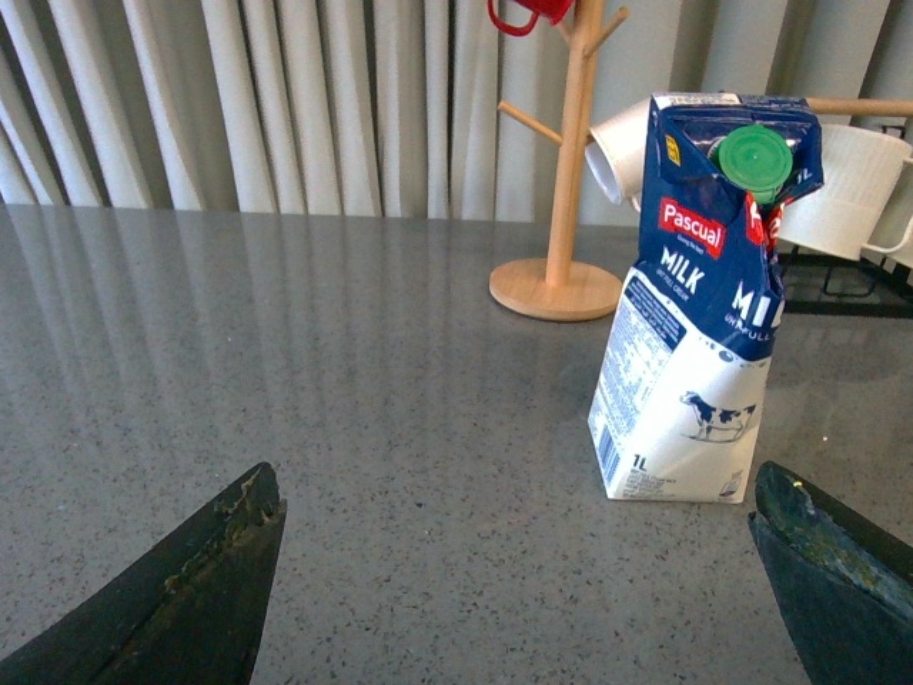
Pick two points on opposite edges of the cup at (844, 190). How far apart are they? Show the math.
Real size ~ 9.7 cm
Edge pixels: (828, 252), (862, 128)
Apparent size = sqrt((862 - 828)**2 + (252 - 128)**2) = 129 px
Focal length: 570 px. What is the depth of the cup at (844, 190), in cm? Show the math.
Distance from the camera = focal length * real size / apparent size = 570 * 9.7 / 129 = 42.9 cm
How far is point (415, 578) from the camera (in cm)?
25.7
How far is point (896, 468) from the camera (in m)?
0.34
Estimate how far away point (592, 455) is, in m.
0.34
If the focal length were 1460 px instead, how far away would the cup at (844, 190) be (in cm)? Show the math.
Distance from the camera = focal length * real size / apparent size = 1460 * 9.7 / 129 = 109.8 cm
